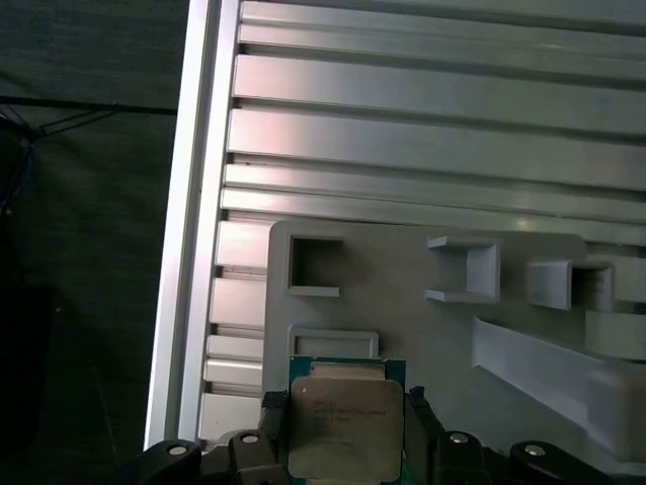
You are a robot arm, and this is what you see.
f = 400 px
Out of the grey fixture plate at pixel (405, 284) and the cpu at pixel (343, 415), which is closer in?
cpu

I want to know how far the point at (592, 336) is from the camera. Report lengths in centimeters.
27.8

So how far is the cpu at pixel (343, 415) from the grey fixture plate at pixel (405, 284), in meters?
0.137

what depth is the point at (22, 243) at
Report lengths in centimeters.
113.3

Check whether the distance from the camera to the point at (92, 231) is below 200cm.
Yes.

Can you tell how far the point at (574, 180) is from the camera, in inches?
11.2

